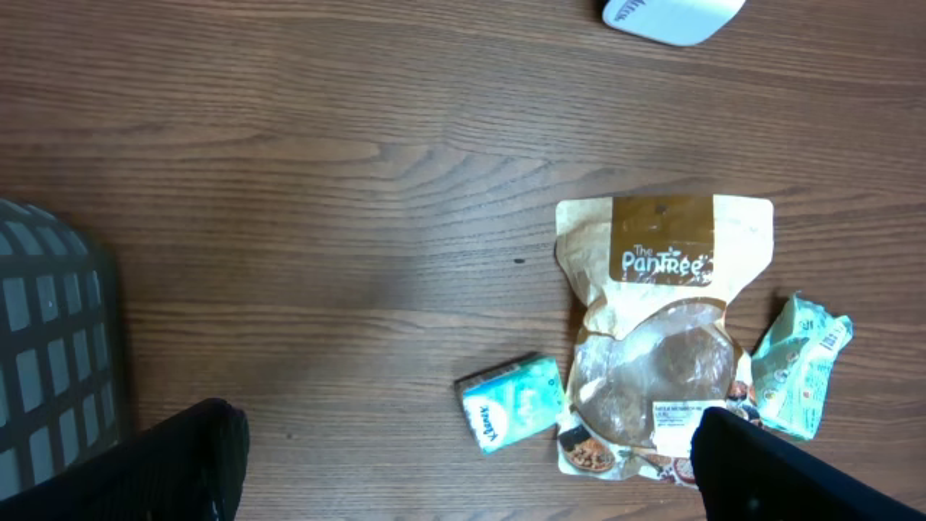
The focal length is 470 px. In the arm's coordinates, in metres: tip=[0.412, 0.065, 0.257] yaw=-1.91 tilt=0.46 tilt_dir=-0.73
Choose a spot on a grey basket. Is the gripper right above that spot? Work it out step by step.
Grey basket: at (65, 421)
Spot straight below the gripper: (399, 293)
Gap right in the image ≈ -0.170 m
Gap up in the image ≈ -0.053 m
Image right, in the arm's axes = (cos(yaw), sin(yaw)) = (cos(-1.91), sin(-1.91)) = (-0.333, -0.943)
Image up, in the arm's axes = (-sin(yaw), cos(yaw)) = (0.943, -0.333)
Move = gap right × image right + gap up × image up = -0.170 × (-0.333, -0.943) + (-0.053) × (0.943, -0.333) = (0.007, 0.178) m
Goal = tip + move = (0.412, 0.065) + (0.007, 0.178) = (0.419, 0.243) m
Distance to move = √(0.007² + 0.178²) = 0.178 m
Lined up (within 0.02 m)? 0.178 ≥ 0.02, so no
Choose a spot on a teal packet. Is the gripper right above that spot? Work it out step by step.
Teal packet: at (805, 340)
Spot straight below the gripper: (399, 293)
Gap right in the image ≈ 0.339 m
Gap up in the image ≈ -0.042 m
Image right, in the arm's axes = (cos(yaw), sin(yaw)) = (cos(-1.91), sin(-1.91)) = (-0.333, -0.943)
Image up, in the arm's axes = (-sin(yaw), cos(yaw)) = (0.943, -0.333)
Move = gap right × image right + gap up × image up = 0.339 × (-0.333, -0.943) + (-0.042) × (0.943, -0.333) = (-0.152, -0.306) m
Goal = tip + move = (0.412, 0.065) + (-0.152, -0.306) = (0.260, -0.241) m
Distance to move = √((-0.152)² + (-0.306)²) = 0.342 m
Lined up (within 0.02 m)? 0.342 ≥ 0.02, so no
